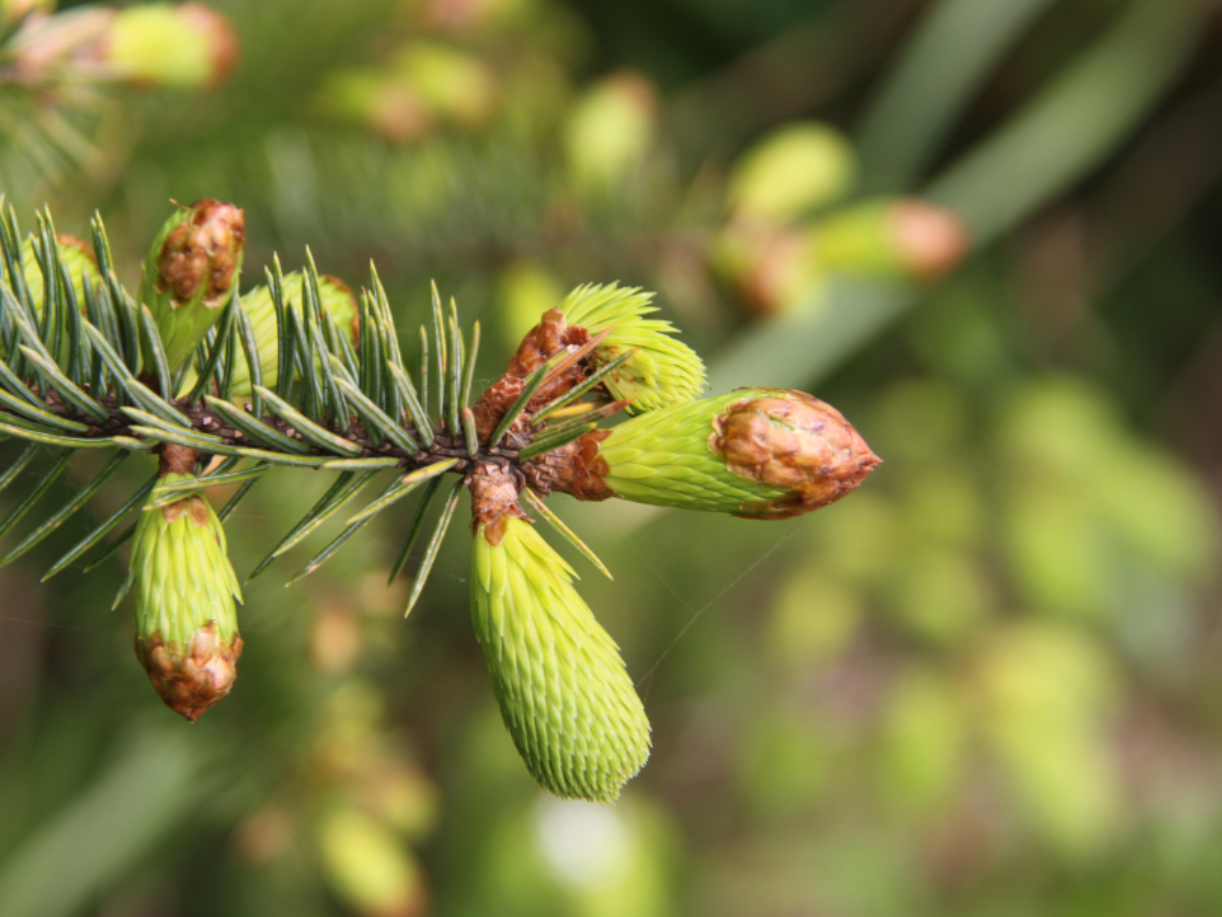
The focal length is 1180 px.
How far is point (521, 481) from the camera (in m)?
0.098
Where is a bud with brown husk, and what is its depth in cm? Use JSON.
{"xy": [731, 455], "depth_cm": 8.8}
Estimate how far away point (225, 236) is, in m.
0.094
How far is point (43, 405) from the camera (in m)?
0.097
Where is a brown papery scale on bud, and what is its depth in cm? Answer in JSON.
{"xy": [792, 452], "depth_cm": 8.6}
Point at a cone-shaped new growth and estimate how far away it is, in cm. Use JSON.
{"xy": [555, 668], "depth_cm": 9.2}
